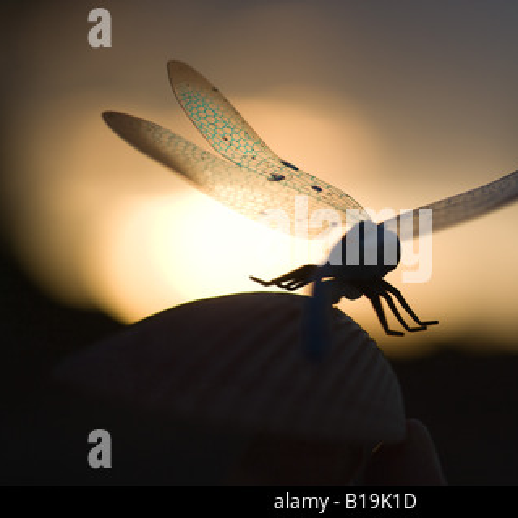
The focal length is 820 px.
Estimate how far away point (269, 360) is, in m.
0.119
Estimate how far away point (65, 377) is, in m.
0.114
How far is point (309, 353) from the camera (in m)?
0.119
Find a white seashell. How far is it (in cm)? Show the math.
Pixel: (250, 371)
Edges: (68, 358), (399, 394)
Size in the image = √((399 - 68)² + (394 - 358)²) = 333 px
True size ≈ 4.7 cm
Depth = focal length × true size / size in the image = 820 × 4.7 / 333 = 11.6 cm
